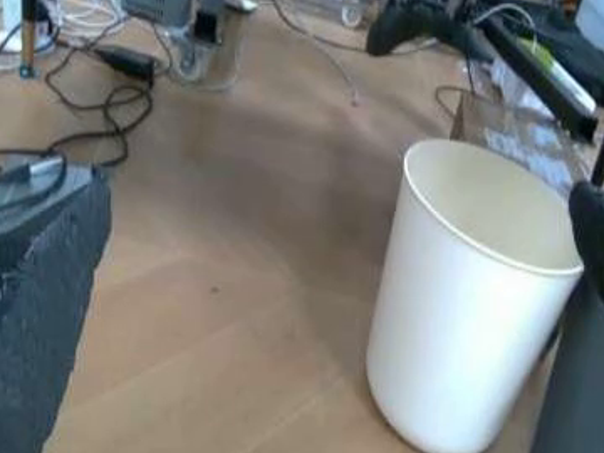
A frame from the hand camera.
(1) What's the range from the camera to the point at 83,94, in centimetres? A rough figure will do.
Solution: 113 cm
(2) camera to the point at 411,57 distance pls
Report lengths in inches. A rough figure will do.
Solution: 74 in
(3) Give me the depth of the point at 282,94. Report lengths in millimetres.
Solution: 1389 mm
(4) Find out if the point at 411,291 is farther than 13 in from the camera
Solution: yes
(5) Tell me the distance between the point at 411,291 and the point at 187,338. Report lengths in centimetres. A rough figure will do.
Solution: 31 cm
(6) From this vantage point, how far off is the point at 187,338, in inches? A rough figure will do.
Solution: 29 in
